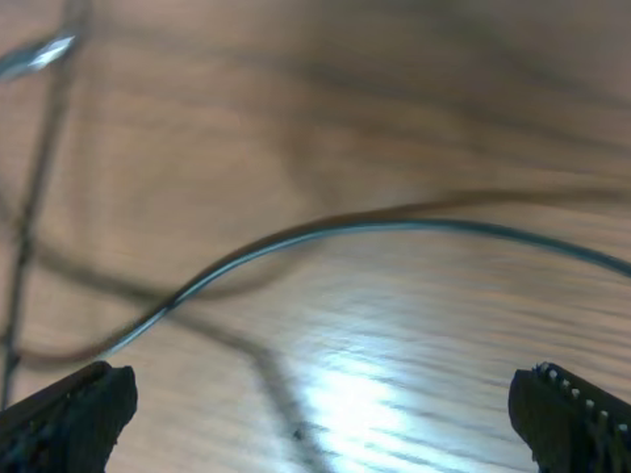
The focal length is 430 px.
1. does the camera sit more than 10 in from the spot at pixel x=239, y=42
no
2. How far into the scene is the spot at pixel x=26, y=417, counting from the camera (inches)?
2.7
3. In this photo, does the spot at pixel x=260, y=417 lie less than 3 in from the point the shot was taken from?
no
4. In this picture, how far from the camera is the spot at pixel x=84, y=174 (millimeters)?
201
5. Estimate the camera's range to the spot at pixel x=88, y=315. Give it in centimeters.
20.8
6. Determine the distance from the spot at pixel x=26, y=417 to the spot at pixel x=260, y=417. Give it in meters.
0.138
